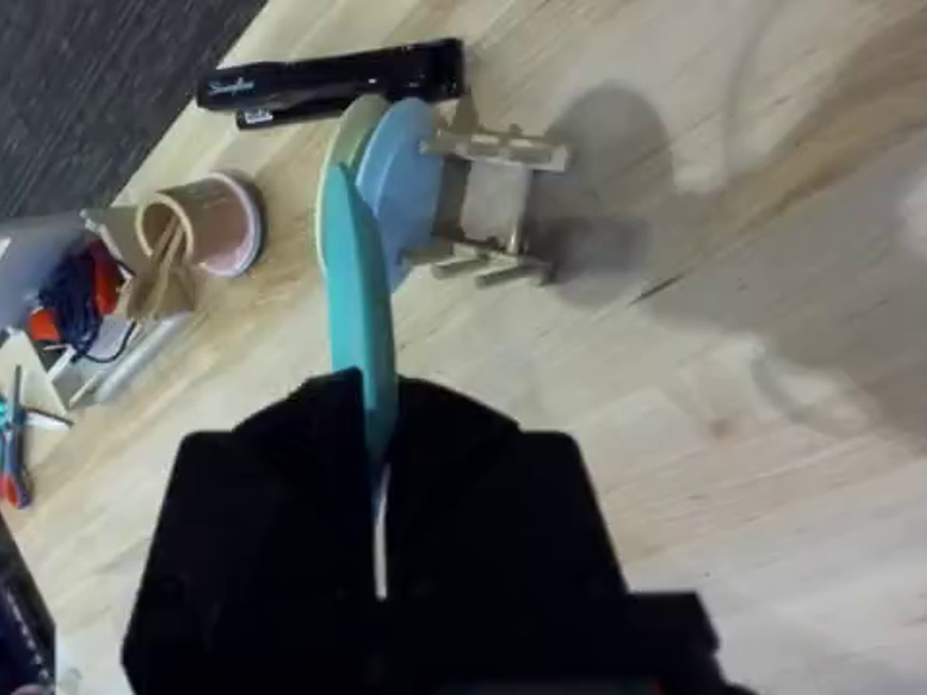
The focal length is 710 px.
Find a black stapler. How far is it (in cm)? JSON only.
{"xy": [333, 82], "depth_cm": 44.1}
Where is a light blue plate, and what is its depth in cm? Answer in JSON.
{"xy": [402, 165], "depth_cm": 37.4}
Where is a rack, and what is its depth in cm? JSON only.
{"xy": [495, 194], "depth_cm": 43.8}
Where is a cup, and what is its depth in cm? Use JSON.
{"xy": [203, 228], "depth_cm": 50.6}
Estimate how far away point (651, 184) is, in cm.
38.9
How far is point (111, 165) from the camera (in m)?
2.12
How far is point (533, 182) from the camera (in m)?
0.42
